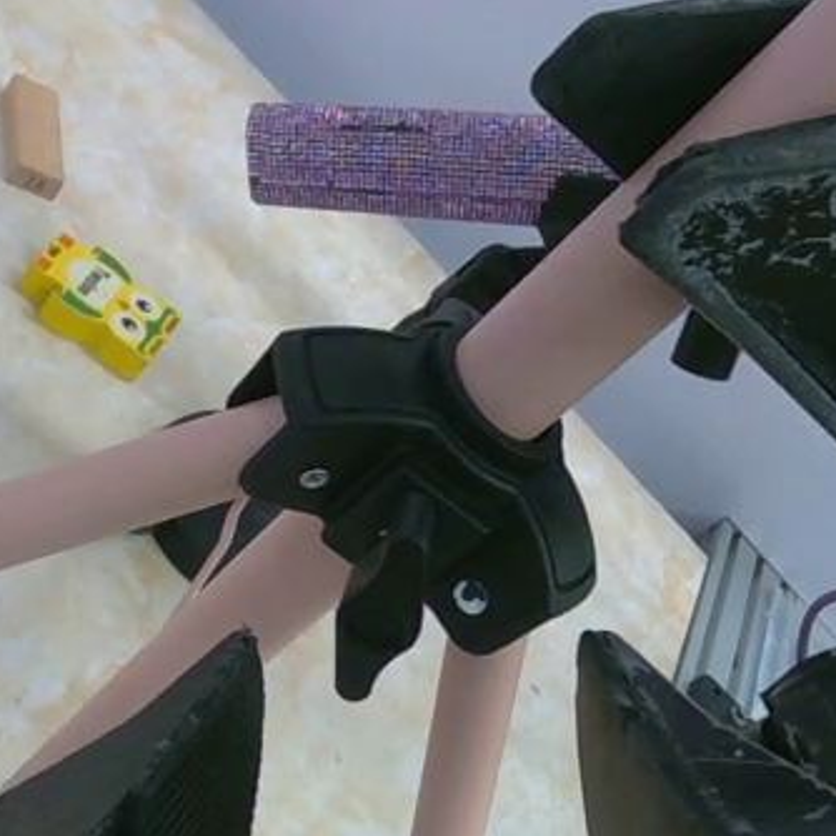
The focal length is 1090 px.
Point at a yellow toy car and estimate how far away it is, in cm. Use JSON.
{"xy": [96, 306], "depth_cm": 51.3}
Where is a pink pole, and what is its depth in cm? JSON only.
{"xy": [156, 479], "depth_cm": 16.1}
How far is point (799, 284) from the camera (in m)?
0.137
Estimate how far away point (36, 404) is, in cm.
48.0
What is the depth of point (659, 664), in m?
0.709
